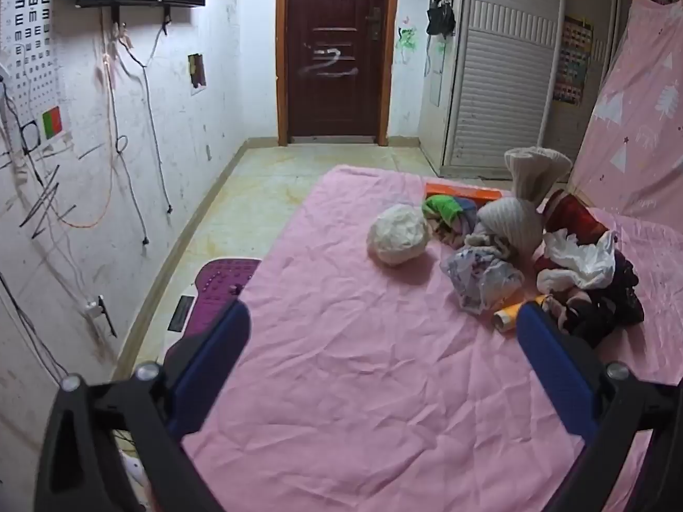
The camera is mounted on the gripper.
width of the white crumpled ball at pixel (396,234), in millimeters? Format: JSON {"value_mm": 56}
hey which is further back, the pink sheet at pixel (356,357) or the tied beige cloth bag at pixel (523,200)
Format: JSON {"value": "tied beige cloth bag"}
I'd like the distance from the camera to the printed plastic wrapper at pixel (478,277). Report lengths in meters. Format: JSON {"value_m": 0.234}
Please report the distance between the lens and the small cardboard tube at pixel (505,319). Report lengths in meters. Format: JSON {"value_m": 0.215}
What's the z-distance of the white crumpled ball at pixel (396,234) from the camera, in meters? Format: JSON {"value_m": 0.270}
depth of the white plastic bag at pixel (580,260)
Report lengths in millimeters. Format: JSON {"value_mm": 223}
